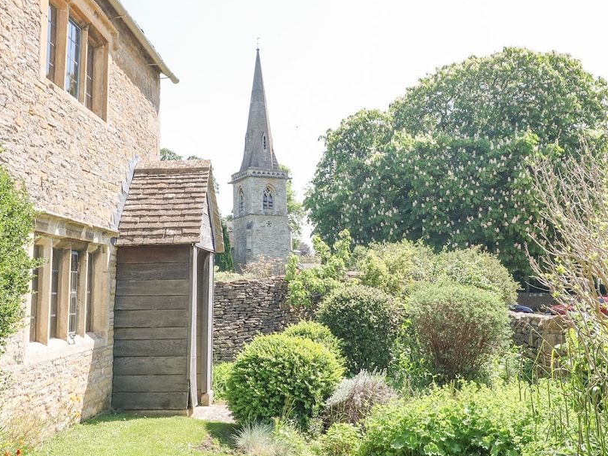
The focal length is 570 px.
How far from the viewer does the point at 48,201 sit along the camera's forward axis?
7.19 m

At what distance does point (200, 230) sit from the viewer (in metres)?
9.54

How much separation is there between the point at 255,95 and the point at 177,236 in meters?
36.6

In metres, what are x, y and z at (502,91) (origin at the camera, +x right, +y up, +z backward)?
(8.85, 6.14, -25.65)

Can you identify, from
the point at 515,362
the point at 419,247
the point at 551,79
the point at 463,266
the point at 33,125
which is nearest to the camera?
the point at 33,125

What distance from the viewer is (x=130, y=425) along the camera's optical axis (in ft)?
27.1

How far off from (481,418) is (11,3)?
7.37 m

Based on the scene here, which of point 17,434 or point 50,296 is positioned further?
point 50,296

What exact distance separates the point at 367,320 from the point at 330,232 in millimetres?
16532

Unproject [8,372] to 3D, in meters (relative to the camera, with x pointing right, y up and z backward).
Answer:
(-3.21, -1.56, -6.16)

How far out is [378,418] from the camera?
781 centimetres

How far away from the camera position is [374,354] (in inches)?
468

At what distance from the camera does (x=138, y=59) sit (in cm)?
1085

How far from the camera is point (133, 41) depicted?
34.3ft

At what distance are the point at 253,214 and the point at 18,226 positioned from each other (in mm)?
40400

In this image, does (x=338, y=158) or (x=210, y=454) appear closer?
(x=210, y=454)

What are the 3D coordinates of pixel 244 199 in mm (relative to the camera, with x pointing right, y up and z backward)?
(-4854, 2402, -46383)

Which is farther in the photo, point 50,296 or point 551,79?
point 551,79

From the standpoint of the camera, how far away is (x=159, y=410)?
9.26m

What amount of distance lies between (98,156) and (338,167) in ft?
69.7

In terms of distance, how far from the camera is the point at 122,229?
959cm

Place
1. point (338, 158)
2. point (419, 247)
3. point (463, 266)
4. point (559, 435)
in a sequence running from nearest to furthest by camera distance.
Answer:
1. point (559, 435)
2. point (463, 266)
3. point (419, 247)
4. point (338, 158)

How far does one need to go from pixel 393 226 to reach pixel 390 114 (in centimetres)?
764
